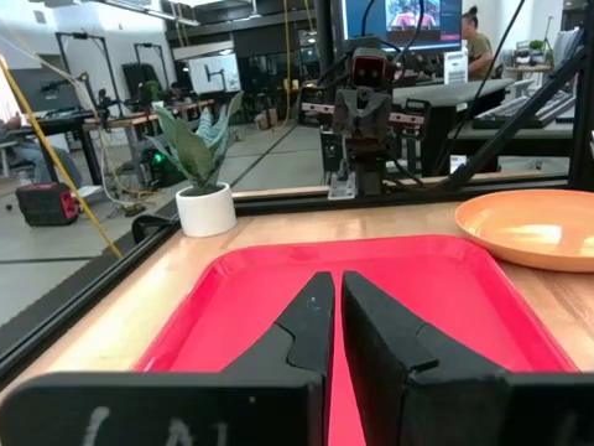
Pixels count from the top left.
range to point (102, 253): 119.3 in.
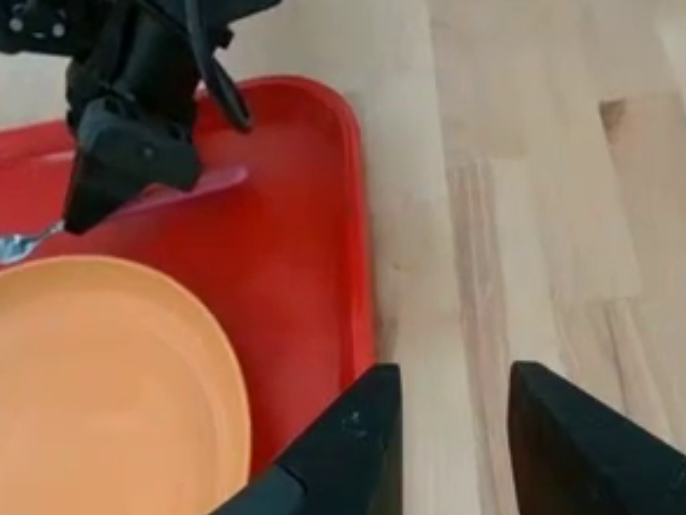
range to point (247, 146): 19.5 in.
